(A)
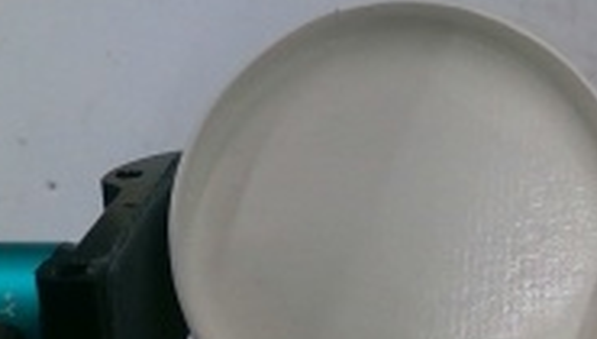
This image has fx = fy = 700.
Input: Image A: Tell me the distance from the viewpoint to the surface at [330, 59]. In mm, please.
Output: 95 millimetres
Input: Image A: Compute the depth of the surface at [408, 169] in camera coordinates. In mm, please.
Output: 93 millimetres
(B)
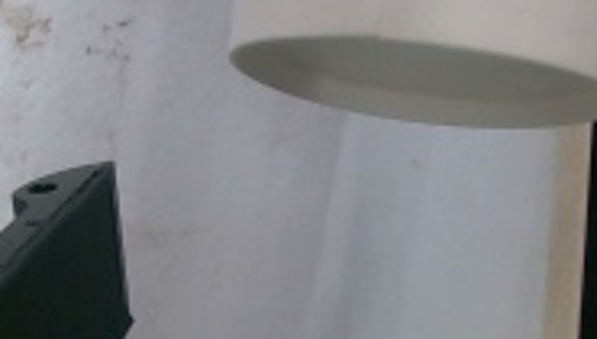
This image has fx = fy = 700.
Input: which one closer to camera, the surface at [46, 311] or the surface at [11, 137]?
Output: the surface at [46, 311]
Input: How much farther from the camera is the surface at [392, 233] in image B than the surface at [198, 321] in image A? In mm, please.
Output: 127 millimetres
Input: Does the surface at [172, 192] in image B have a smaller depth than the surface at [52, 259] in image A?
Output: nope
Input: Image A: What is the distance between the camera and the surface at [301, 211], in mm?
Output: 93 millimetres
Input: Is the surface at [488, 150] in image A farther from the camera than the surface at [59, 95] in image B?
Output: nope
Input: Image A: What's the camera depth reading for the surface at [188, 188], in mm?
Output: 91 millimetres
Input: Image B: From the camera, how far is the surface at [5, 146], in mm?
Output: 217 millimetres
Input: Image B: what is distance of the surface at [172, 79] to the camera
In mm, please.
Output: 223 millimetres
